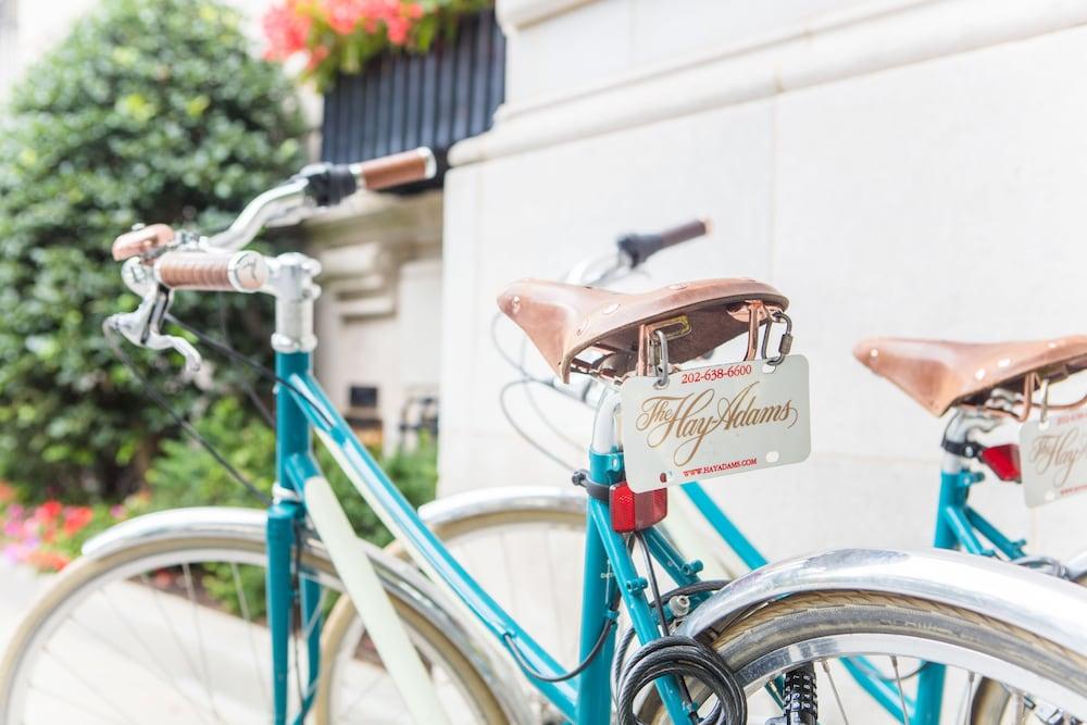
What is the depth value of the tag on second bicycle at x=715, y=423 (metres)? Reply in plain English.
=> Depth: 1.07 meters.
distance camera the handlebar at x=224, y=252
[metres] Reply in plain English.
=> 1.30 meters, roughly.
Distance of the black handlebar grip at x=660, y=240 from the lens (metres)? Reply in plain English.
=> Somewhere near 1.46 meters.
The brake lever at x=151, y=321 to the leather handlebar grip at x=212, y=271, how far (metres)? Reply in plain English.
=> ~0.12 meters
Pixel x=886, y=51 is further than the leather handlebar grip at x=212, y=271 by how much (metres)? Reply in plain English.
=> My estimate is 0.28 meters.
